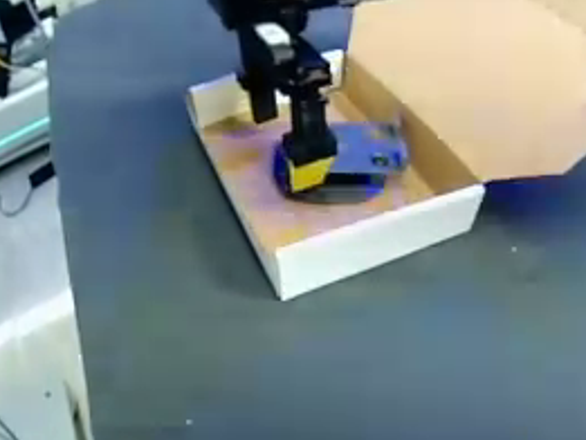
Say the depth of point [21, 126].

The range from the camera to point [21, 126] is 1509 mm.

Need to know the nearer one: point [571, 72] or point [432, 86].

Of point [571, 72] and point [432, 86], nearest the camera position is point [571, 72].

Is point [456, 156] or is point [10, 194] the farther one from the camera?

Between point [456, 156] and point [10, 194], the more distant from the lens is point [10, 194].

What's the depth to point [21, 279]?

The distance from the camera to point [21, 279] is 1269 mm.

What distance separates point [21, 279] from point [10, 194]?

The distance of point [21, 279] from point [10, 194] is about 465 mm.

How far off is point [414, 241] from whoever took this picture?

The range from the camera to point [414, 241] is 293 mm.

